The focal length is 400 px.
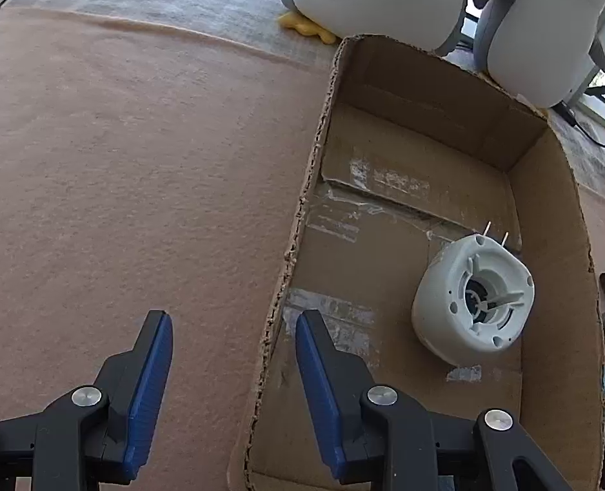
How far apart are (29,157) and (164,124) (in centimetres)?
8.8

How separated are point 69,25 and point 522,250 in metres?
0.401

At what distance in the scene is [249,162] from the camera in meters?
0.231

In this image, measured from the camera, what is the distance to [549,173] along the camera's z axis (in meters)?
0.237

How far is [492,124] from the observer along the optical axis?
260 mm

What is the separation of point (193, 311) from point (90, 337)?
0.050m

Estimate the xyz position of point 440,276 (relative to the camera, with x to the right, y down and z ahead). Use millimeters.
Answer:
(62, 14, 170)

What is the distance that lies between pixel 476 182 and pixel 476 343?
153 mm

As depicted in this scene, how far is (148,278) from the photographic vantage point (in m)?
0.181

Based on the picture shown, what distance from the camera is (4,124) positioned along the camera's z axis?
7.77 inches

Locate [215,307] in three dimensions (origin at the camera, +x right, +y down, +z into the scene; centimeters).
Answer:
(-4.0, 3.0, 18.3)

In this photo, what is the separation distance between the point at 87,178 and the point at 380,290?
6.78 inches

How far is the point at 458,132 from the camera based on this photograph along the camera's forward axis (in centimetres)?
27.4

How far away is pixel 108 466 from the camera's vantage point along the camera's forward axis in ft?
0.203

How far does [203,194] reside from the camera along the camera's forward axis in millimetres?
212

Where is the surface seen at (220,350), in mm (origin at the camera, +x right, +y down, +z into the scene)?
(-36, 49, 175)

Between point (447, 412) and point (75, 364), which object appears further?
point (447, 412)

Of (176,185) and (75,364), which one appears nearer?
(75,364)

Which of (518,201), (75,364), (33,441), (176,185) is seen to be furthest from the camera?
(518,201)

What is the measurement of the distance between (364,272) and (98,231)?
5.54 inches

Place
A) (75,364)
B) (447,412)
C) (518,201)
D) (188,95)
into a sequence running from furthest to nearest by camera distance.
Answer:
(518,201) > (188,95) > (447,412) > (75,364)

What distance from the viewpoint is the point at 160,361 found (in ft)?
0.320

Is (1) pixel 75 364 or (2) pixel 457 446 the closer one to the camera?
(2) pixel 457 446
